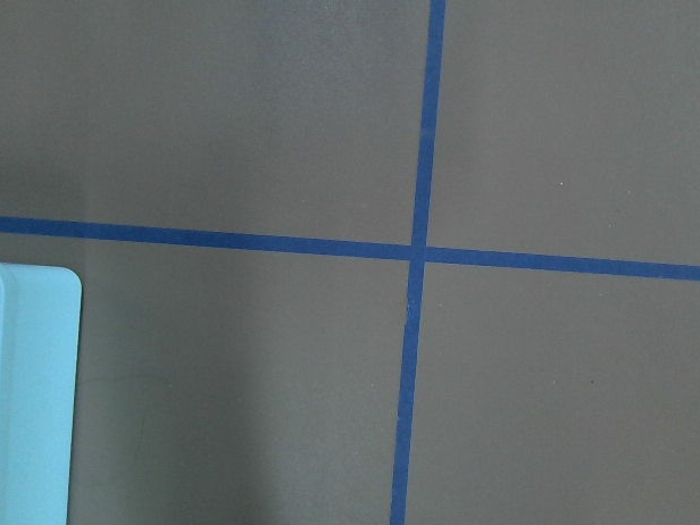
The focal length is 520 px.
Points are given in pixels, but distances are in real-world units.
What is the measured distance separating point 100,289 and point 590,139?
344 millimetres

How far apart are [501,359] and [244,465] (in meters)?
0.188

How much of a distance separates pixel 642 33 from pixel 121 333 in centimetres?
40.8

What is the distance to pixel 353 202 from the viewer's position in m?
0.351

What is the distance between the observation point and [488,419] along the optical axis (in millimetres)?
362

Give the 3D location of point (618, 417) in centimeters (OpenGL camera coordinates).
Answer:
(18.8, -10.9, -36.9)

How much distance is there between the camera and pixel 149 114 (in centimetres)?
33.9

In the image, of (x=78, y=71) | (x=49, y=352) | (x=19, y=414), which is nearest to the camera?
(x=19, y=414)

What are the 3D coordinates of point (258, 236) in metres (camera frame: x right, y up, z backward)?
(-0.061, 0.017, -0.347)

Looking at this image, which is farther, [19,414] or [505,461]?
[505,461]

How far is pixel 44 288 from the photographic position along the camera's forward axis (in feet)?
0.921

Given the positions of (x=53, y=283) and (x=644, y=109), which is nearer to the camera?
(x=53, y=283)

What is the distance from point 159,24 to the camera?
339 mm

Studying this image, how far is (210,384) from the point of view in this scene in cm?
34.7

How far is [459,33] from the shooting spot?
1.160 ft

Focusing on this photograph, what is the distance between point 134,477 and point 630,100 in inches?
16.61

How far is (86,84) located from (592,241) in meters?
0.353

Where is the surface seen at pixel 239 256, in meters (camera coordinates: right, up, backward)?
(-0.073, 0.004, -0.346)

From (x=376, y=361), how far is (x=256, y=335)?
0.083 metres

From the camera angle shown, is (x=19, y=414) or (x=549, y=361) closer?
(x=19, y=414)

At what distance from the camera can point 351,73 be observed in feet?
1.145

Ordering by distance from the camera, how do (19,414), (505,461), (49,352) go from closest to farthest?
(19,414) → (49,352) → (505,461)

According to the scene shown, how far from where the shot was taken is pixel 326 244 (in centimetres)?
35.1
